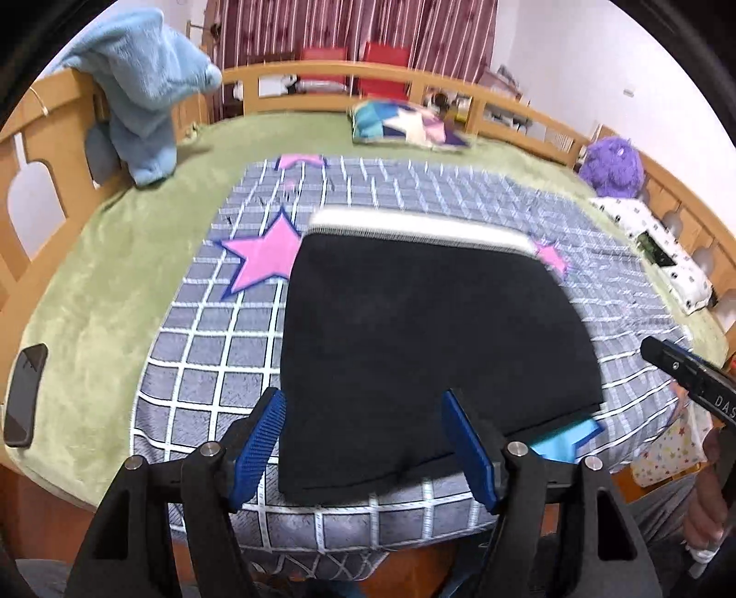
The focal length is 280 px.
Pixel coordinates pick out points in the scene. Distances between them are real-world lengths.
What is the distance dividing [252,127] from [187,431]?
3.213 ft

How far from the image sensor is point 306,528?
165 mm

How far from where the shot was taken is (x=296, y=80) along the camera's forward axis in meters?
1.406

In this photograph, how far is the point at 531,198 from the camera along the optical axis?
1.986 ft

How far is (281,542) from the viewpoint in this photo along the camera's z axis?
15.7 cm

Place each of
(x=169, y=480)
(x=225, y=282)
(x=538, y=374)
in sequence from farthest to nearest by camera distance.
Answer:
(x=225, y=282) → (x=538, y=374) → (x=169, y=480)

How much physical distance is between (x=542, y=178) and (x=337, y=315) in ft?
3.483

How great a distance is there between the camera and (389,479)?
0.534 ft

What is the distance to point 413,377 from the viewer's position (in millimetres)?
209

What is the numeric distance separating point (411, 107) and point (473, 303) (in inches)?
34.08

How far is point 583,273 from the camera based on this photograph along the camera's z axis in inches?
16.63

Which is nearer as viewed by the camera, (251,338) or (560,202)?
(251,338)

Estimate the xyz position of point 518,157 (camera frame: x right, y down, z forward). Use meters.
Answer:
(0.649, -0.681, 0.915)

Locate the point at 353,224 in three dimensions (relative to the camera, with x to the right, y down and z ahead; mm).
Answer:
(-11, -104, 298)

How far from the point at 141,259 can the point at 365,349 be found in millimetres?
360

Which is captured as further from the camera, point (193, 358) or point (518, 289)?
point (518, 289)

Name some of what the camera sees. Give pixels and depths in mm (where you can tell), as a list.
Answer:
- phone [25, 396]
- black pants [428, 341]: 231 mm
- blue plush [138, 92]
- grey checked blanket [207, 368]: 228 mm
- green bed cover [106, 276]

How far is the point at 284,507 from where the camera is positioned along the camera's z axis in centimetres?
16.8
